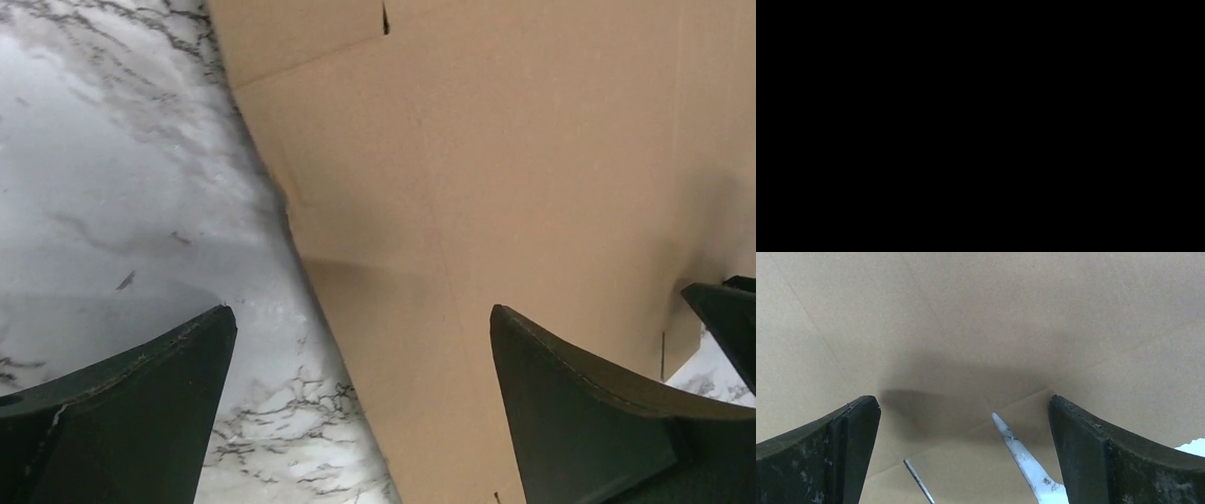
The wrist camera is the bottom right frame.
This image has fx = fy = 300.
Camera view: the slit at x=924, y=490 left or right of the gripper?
Left.

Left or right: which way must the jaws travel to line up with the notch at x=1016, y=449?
Right.

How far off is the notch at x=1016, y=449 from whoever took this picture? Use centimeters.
16 cm.

